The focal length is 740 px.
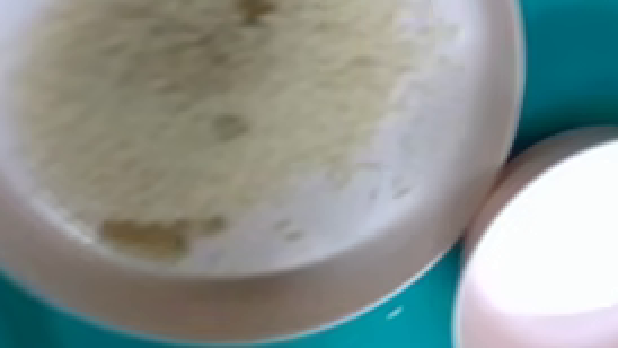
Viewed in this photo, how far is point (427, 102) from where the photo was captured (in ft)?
0.791

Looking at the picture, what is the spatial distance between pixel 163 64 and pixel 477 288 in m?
0.132

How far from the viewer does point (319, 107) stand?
24.1 centimetres

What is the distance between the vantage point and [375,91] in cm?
23.9

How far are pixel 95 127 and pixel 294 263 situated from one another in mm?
79

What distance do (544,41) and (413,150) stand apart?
59 mm

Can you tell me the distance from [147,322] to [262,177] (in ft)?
0.208

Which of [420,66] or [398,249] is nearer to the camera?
[420,66]

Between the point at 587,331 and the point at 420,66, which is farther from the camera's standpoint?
the point at 587,331

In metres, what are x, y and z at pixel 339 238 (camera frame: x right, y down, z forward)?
(0.012, 0.023, 0.263)

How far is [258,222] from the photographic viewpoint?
0.260m

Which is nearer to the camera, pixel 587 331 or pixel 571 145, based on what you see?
pixel 571 145

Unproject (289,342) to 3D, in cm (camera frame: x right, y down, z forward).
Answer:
(-0.6, 6.3, 28.6)

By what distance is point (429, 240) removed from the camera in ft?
0.839

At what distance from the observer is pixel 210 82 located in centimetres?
23.9

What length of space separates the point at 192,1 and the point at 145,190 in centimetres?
6.5

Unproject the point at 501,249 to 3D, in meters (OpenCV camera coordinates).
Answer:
(0.071, 0.028, 0.264)

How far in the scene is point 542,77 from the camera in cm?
24.6

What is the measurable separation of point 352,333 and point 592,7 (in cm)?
14.9

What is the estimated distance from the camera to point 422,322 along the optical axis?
0.927 feet

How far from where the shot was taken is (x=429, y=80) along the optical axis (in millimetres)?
238
